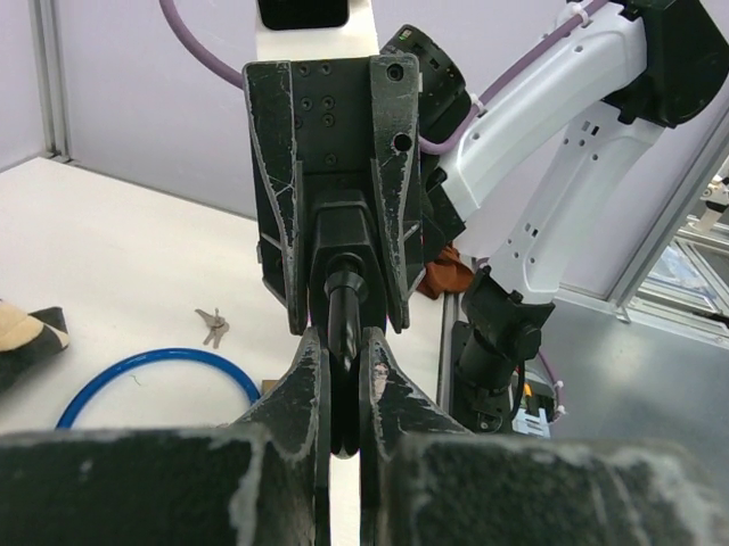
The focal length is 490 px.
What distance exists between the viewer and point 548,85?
0.368 m

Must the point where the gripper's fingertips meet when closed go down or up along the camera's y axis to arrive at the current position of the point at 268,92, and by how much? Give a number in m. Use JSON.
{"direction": "up", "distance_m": 0.096}

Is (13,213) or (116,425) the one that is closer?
(116,425)

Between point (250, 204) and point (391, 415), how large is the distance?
2.752 feet

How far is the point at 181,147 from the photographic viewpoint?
2.777 feet

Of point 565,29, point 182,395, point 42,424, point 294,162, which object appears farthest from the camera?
point 182,395

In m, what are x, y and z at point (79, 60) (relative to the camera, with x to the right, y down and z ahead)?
(-0.471, -0.350, 0.796)

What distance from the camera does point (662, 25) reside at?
34.6 cm

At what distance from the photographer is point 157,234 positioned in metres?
0.702

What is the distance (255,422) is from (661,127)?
1.503 feet

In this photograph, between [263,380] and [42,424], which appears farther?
[263,380]

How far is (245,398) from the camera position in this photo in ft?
1.639

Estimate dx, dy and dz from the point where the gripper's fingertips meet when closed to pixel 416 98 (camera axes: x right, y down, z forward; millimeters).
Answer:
(27, -94, 63)

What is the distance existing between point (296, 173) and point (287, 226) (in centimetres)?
2.6

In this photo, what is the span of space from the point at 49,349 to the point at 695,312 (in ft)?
3.281

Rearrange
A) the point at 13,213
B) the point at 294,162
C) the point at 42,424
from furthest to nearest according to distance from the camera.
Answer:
the point at 13,213 → the point at 42,424 → the point at 294,162

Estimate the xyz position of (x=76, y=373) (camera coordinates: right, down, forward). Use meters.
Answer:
(-0.283, 0.099, 0.475)

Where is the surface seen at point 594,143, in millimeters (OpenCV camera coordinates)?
(199, -112, 429)

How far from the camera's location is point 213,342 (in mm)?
553

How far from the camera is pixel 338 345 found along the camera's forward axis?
0.122 meters

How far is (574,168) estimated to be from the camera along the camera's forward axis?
445mm

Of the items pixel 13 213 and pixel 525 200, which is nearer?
pixel 13 213

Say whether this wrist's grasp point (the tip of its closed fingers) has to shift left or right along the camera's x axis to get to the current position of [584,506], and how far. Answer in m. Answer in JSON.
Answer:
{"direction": "right", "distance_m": 0.019}

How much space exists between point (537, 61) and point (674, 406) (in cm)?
52.2

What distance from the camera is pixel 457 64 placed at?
2.320 feet

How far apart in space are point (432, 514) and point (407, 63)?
8.28 inches

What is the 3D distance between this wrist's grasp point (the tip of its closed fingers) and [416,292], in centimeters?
59.9
